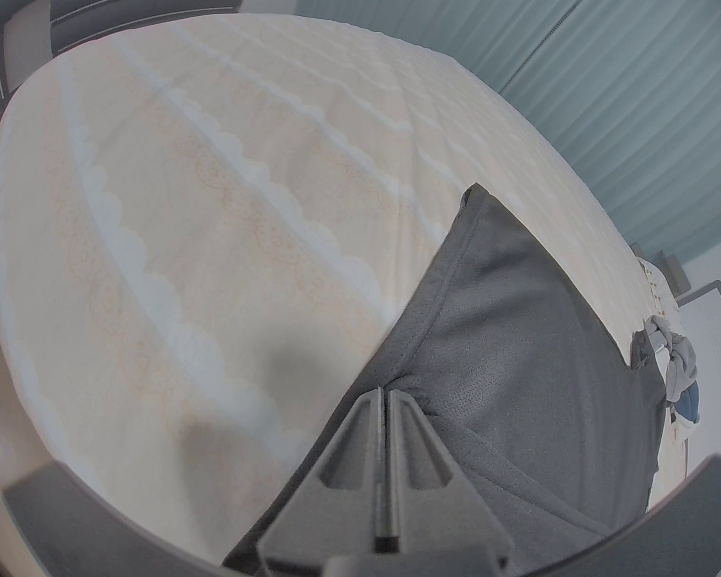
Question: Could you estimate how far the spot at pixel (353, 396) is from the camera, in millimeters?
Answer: 97 millimeters

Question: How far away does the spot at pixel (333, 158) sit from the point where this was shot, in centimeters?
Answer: 15.2 centimeters

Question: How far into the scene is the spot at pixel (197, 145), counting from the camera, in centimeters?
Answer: 11.4 centimeters

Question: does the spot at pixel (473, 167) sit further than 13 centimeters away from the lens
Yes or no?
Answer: Yes

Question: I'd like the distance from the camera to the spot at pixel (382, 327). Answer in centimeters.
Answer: 11.7 centimeters

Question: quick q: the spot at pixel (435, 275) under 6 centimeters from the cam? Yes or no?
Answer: No

